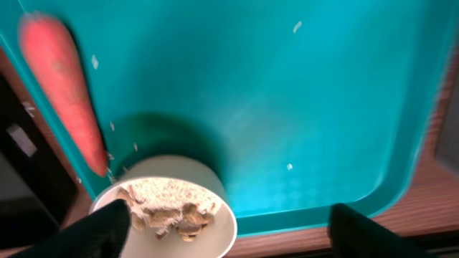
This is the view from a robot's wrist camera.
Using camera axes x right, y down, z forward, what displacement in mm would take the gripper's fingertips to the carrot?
[-112, -82, 49]
